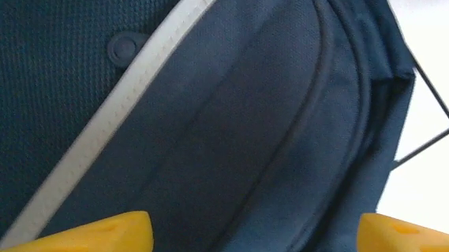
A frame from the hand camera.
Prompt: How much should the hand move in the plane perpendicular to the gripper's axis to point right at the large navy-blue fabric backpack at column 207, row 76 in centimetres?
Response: left by 1.8 cm / up by 3.3 cm

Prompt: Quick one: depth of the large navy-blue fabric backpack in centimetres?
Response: 11.5 cm

